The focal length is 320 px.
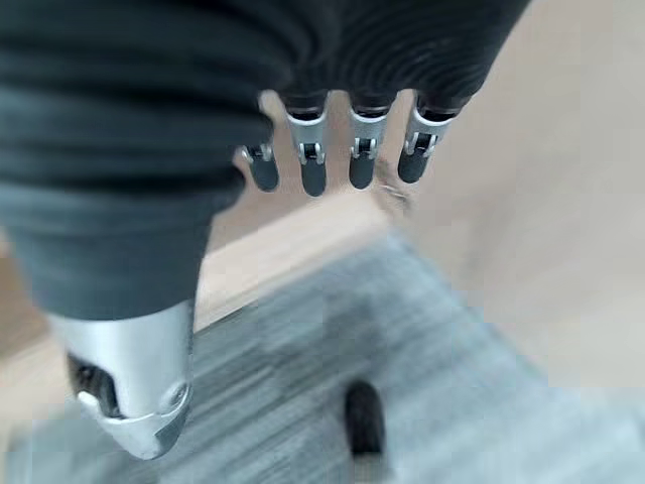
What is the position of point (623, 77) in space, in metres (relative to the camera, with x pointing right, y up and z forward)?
(0.204, 0.114, 0.200)

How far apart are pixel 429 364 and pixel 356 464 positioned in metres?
0.210

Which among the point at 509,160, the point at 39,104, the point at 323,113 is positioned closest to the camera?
the point at 39,104

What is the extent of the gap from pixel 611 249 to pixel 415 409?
39.5cm

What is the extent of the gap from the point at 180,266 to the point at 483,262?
454mm

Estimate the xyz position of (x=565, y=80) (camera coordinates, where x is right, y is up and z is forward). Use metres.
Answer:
(0.189, 0.128, 0.231)

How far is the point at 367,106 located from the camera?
0.116m

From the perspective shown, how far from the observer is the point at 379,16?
6.1 cm

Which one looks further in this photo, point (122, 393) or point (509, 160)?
point (509, 160)

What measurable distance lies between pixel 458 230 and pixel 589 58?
0.251m

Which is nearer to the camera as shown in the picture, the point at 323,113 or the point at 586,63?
the point at 323,113

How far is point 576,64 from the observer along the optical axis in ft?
0.720

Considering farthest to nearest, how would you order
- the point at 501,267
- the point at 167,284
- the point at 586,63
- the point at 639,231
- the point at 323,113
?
the point at 501,267 > the point at 639,231 > the point at 586,63 > the point at 323,113 > the point at 167,284

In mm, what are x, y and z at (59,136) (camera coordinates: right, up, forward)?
(-33, 16, 43)

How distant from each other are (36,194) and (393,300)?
2.069 feet

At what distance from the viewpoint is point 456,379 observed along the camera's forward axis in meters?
0.558

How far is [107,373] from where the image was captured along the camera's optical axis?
7.6 centimetres

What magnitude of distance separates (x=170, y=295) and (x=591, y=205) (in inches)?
13.14

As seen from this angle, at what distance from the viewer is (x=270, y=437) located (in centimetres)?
56.6

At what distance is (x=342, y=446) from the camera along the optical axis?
544mm

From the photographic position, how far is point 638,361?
0.307 metres

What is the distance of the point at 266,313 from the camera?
66.0 cm

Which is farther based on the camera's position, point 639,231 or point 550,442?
point 550,442
